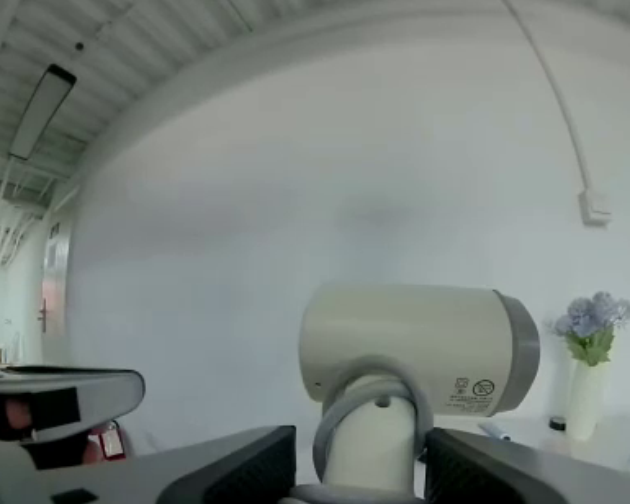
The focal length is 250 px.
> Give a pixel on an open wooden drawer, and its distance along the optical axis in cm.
Not in the image
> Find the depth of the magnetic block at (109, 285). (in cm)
No magnetic block in this image
> Locate the hair dryer and estimate the distance from the camera (cm).
(411, 352), 10 centimeters
